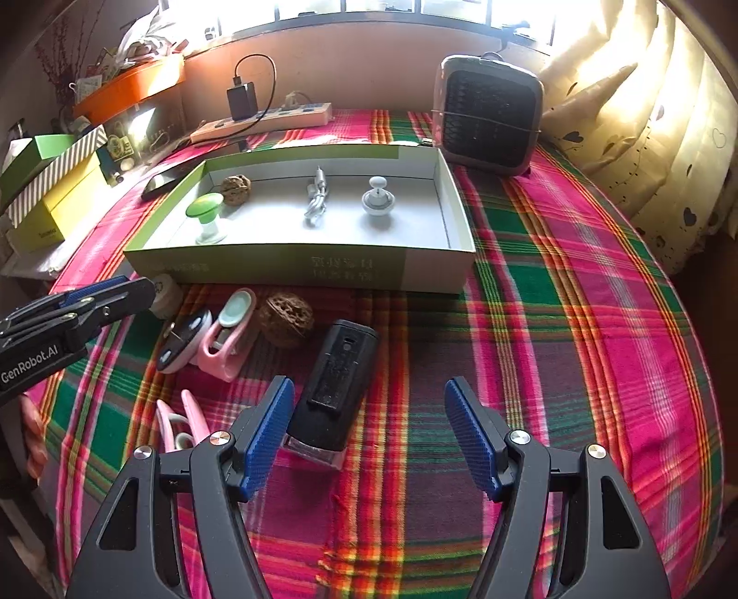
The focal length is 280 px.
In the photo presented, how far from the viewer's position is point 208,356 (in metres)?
0.12

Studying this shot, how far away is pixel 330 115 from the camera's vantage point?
40.2 cm

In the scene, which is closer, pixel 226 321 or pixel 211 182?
pixel 226 321

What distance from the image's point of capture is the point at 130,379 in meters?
0.13

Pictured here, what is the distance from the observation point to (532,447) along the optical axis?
65mm

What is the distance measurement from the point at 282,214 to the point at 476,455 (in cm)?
21.5

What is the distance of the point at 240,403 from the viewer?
0.421 feet

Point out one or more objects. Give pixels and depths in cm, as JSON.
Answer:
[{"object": "box", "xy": [295, 272], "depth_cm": 16.0}, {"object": "black case", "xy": [334, 387], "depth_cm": 11.4}, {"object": "walnut", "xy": [286, 320], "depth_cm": 13.2}]

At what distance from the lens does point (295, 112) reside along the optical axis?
36.6 cm

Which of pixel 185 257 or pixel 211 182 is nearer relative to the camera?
pixel 185 257

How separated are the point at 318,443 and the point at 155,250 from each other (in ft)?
0.53

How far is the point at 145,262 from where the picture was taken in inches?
6.23

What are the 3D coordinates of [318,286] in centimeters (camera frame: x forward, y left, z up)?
(16.9, 2.9, 1.4)

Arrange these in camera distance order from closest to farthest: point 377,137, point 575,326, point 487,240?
point 575,326
point 487,240
point 377,137

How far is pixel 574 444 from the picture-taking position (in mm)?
109

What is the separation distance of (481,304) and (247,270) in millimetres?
144

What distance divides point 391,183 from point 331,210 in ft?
0.22

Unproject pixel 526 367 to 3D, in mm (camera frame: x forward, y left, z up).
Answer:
(139, -89, -33)
